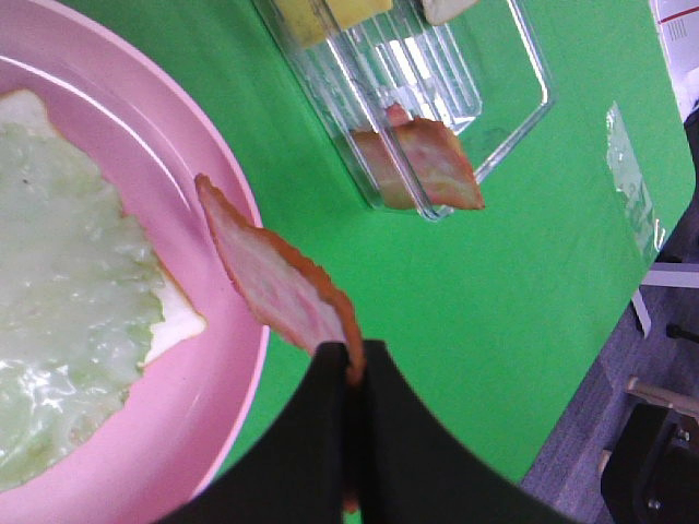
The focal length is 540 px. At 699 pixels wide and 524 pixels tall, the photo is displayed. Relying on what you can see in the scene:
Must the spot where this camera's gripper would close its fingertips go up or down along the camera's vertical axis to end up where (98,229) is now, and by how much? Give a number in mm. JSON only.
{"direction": "up", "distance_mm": 35}

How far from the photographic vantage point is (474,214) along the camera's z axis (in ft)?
1.169

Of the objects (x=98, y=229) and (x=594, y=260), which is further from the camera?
(x=594, y=260)

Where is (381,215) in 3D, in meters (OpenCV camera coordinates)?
(0.020, -0.013, 0.307)

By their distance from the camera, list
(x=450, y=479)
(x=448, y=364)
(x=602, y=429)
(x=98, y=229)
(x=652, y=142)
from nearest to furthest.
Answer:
(x=450, y=479) < (x=98, y=229) < (x=448, y=364) < (x=652, y=142) < (x=602, y=429)

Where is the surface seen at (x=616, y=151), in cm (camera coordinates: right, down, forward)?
(23.2, -7.5, 46.8)

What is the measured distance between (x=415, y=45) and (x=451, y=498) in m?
0.299

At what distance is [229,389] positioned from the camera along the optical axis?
0.223 m

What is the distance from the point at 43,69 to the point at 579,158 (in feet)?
1.244

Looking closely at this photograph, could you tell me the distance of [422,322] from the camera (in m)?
0.326

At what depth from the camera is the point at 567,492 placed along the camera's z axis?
66.31 inches

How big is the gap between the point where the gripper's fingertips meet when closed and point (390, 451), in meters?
0.046

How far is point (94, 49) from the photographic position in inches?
7.57

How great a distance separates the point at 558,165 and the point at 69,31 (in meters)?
0.345

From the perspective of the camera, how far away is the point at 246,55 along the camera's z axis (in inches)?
10.11

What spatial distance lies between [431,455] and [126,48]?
0.178 m

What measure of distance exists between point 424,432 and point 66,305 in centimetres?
14.7

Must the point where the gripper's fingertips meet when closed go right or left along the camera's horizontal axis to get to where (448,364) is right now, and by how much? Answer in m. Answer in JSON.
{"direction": "right", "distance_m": 0.063}

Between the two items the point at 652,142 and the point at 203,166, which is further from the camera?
the point at 652,142

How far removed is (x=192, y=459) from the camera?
0.214 m

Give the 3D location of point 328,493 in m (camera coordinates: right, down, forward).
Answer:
(-0.002, 0.030, 0.065)

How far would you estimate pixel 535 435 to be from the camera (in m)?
0.394

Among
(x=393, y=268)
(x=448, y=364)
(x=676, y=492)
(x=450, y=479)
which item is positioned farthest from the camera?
(x=676, y=492)

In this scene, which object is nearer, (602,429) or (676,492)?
(676,492)

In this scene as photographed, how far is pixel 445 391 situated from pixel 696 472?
0.235 meters

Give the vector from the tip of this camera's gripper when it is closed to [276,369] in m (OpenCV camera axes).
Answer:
(-0.035, 0.033, 0.144)

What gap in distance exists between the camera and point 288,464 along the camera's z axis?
0.237ft
